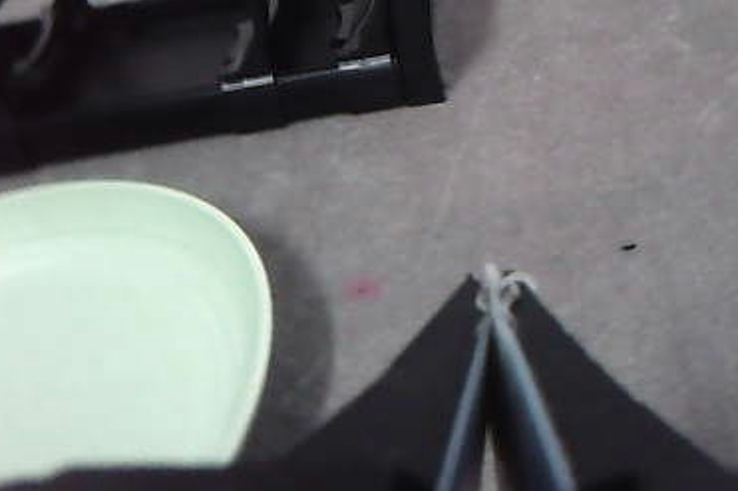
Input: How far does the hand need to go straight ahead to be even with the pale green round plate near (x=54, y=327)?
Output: 15 cm
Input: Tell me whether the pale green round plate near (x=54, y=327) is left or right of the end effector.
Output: left
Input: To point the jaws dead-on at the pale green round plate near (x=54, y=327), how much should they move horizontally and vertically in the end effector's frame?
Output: left 15 cm; down 10 cm
